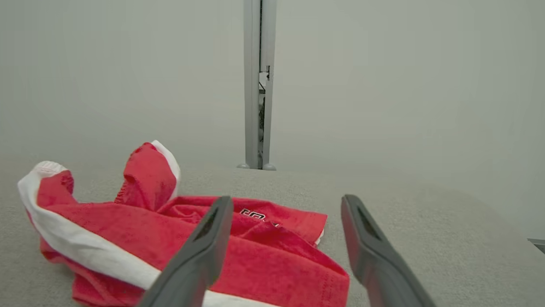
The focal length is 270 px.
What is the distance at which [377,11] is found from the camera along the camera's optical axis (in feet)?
1.989

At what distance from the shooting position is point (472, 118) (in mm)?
661

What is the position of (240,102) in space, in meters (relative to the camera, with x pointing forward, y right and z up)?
(0.706, -0.081, 0.130)

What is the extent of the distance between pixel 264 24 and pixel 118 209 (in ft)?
1.860

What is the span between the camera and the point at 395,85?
25.87 inches

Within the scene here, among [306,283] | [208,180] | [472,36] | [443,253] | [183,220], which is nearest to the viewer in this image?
[306,283]

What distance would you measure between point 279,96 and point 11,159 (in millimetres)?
542

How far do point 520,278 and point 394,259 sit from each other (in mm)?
305

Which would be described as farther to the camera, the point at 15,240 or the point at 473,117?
the point at 473,117

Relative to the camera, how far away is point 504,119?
65.1cm

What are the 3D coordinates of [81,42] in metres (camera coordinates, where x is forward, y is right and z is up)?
(0.681, -0.461, 0.266)

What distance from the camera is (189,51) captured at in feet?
2.200

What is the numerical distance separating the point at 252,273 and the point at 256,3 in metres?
0.604

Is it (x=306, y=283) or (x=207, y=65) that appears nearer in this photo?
(x=306, y=283)

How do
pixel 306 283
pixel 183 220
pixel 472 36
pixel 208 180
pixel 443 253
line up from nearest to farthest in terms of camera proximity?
1. pixel 306 283
2. pixel 183 220
3. pixel 443 253
4. pixel 208 180
5. pixel 472 36

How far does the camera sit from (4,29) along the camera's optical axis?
679mm

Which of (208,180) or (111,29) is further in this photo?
(111,29)

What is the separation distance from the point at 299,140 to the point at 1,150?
887mm

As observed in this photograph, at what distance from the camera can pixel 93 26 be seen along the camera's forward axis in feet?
2.181

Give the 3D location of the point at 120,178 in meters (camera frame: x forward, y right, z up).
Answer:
(0.387, -0.217, -0.036)

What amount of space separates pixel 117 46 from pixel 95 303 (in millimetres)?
661

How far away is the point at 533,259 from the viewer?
281 millimetres

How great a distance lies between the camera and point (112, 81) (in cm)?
70.9
